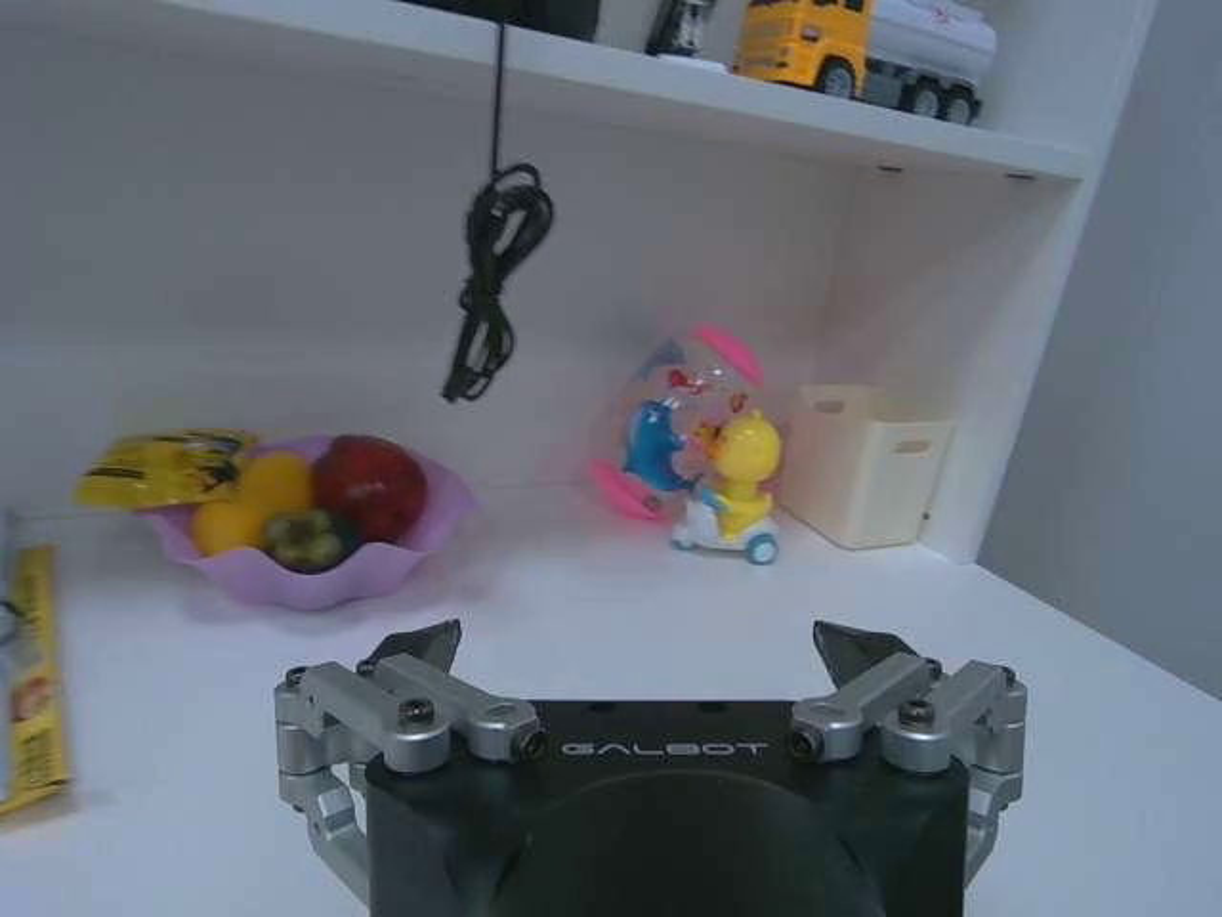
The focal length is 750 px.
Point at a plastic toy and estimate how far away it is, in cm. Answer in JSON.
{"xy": [728, 514], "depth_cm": 60.9}
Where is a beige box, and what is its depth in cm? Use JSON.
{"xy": [863, 463], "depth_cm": 63.7}
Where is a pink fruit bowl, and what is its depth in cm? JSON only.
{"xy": [243, 574], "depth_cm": 44.0}
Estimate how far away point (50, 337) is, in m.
0.516
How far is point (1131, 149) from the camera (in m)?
0.839
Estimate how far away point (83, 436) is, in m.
0.547
